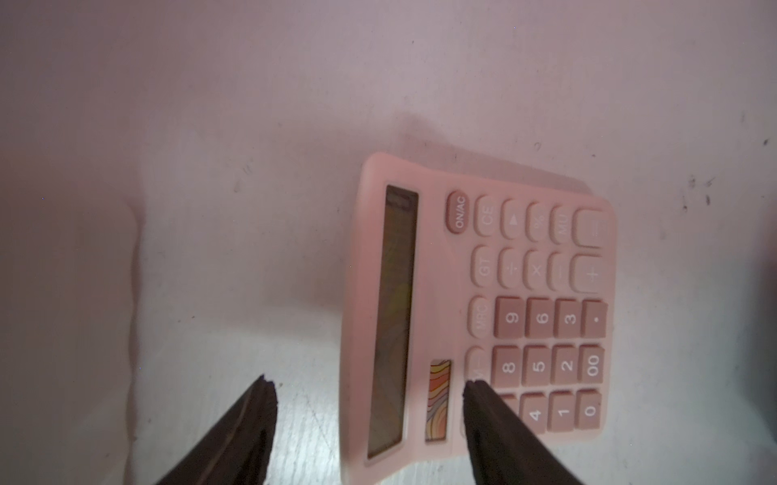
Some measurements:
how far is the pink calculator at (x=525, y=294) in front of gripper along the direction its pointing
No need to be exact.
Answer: 0.04 meters
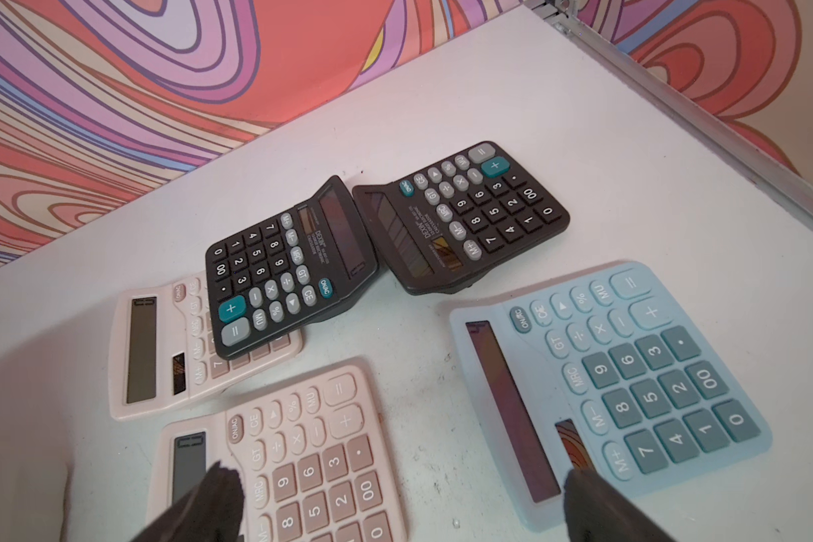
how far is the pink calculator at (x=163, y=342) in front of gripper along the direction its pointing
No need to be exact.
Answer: 0.18 meters
